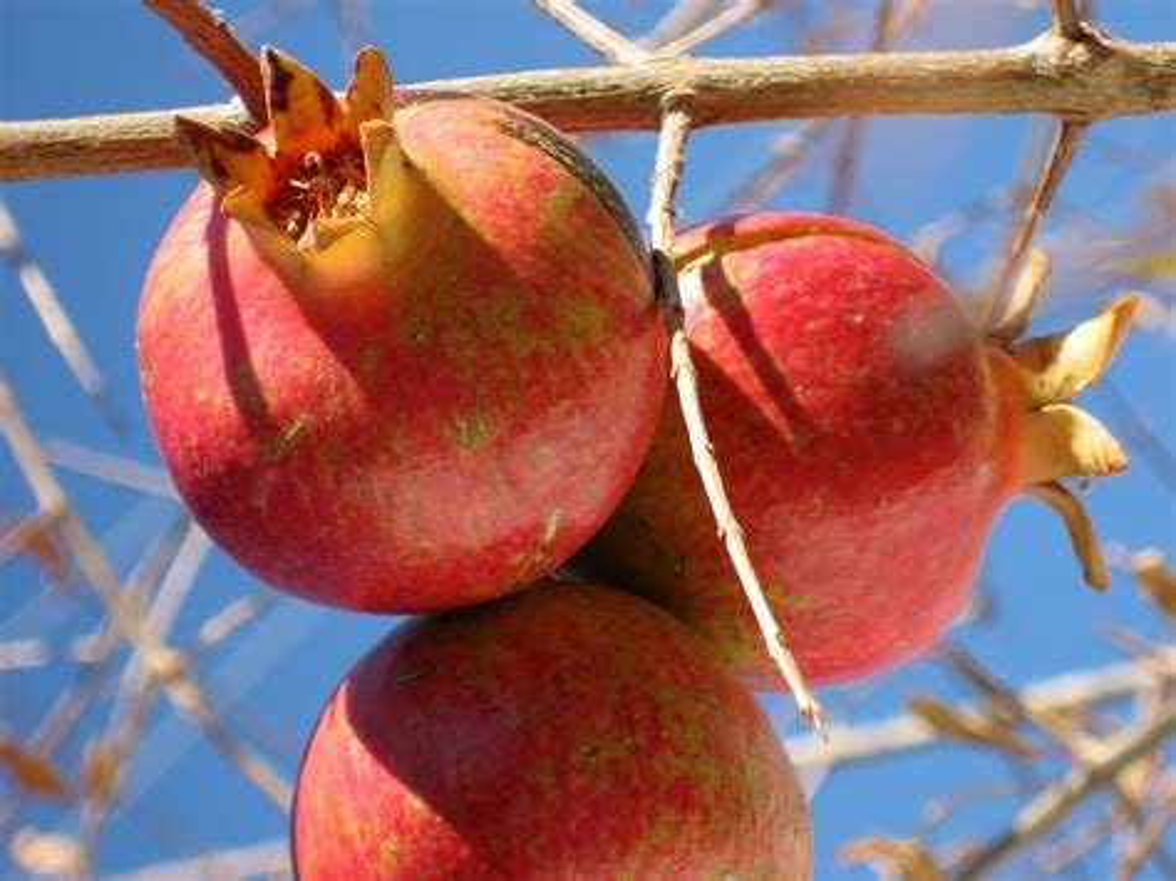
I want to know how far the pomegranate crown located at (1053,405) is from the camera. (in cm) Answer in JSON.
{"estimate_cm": 51.3}
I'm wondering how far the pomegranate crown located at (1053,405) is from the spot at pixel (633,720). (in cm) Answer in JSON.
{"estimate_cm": 11.1}
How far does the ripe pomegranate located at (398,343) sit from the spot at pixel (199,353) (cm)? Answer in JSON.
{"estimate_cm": 3.1}
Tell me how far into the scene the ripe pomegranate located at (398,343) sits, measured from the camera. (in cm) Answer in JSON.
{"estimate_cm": 41.3}
